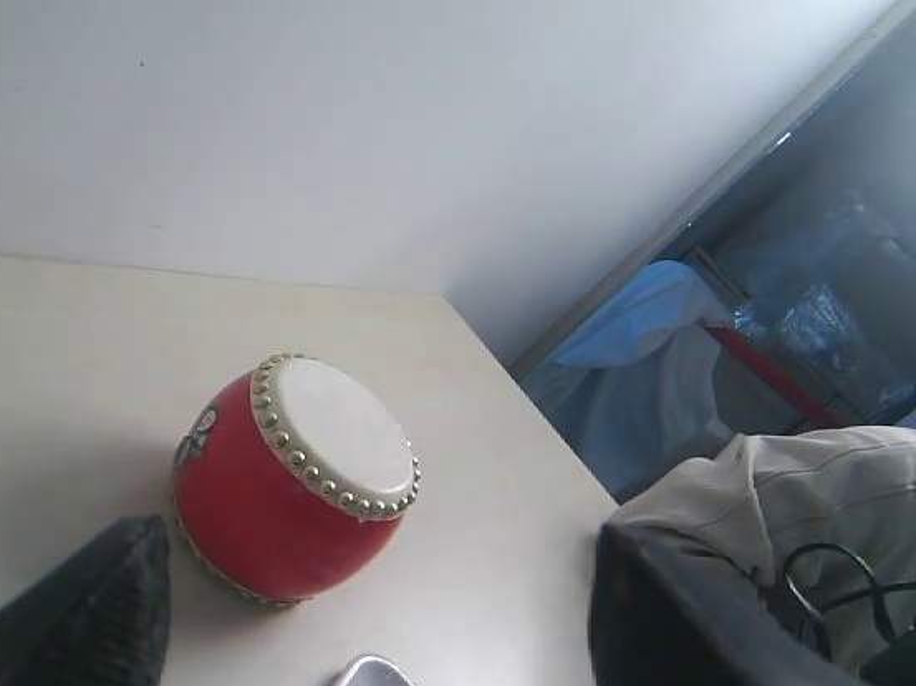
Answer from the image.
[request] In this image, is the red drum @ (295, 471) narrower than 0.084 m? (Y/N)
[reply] N
